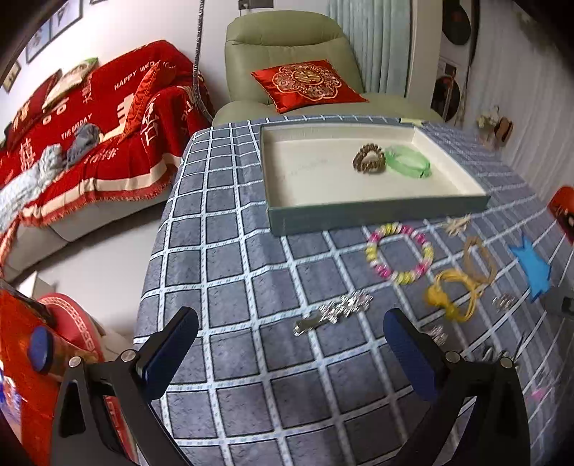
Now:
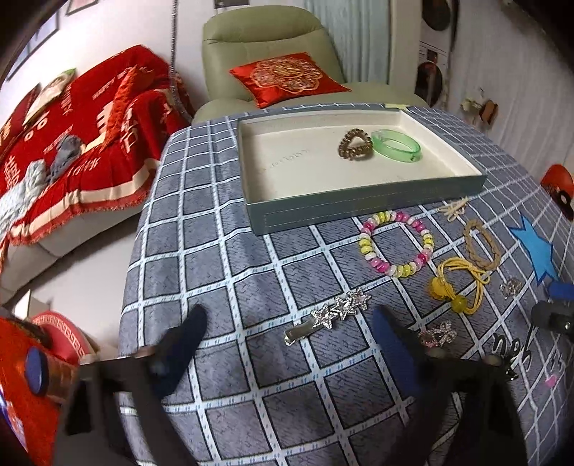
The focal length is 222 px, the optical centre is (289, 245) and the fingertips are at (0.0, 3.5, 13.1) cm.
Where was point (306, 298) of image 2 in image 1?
[315, 295]
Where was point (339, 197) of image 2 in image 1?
[351, 207]
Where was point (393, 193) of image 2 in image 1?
[400, 206]
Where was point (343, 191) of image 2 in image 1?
[355, 203]
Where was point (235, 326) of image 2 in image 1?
[250, 315]
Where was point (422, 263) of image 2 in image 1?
[421, 272]
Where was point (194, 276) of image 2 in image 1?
[214, 269]
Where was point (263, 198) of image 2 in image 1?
[283, 204]
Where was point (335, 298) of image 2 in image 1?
[341, 297]
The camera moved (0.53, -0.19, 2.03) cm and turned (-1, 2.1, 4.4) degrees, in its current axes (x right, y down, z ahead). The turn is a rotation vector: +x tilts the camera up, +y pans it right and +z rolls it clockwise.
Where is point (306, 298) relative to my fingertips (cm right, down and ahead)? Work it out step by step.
In image 1: (315, 295)
Lens distortion: small
Without the rotation = (315, 295) rotated by (1, -2.1, -4.4) degrees = (310, 289)
Parallax in y = 289 - 298 = -9 px, too small to triangulate
Estimated depth ≈ 14.7 cm
Right of the camera = (x - centre x) * depth / focal length = (306 - 289) * 14.7 / 222 = 1.1 cm
Down from the camera = (y - centre y) * depth / focal length = (298 - 245) * 14.7 / 222 = 3.5 cm
Offset = (right, down, depth) - fingertips = (1.1, 3.5, 14.7) - (0.0, 3.5, 13.1) = (1.1, 0.0, 1.6) cm
Is that point where the fingertips would close? no
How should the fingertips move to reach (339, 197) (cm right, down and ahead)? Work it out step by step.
In image 1: (351, 207)
Lens distortion: small
Without the rotation = (351, 207) rotated by (1, -2.1, -4.4) degrees = (339, 199)
Parallax in y = 199 - 197 = 2 px, too small to triangulate
Estimated depth ≈ 16.5 cm
Right of the camera ≈ 3.8 cm
Down from the camera ≈ -3.7 cm
Offset = (right, down, depth) - fingertips = (3.8, -3.7, 16.5) - (0.0, 3.5, 13.1) = (3.8, -7.2, 3.4) cm
Is that point where the fingertips would close? no
